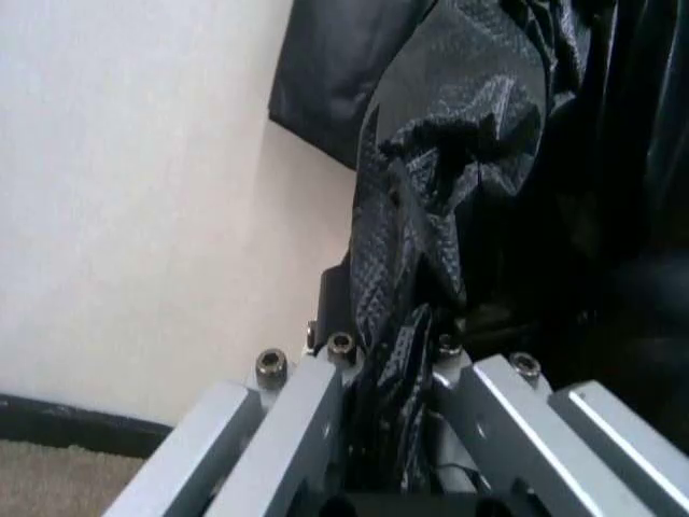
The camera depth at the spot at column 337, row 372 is 3.4 inches.
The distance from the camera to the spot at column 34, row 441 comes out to 16.9 inches.
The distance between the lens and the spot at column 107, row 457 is 18.0 inches.
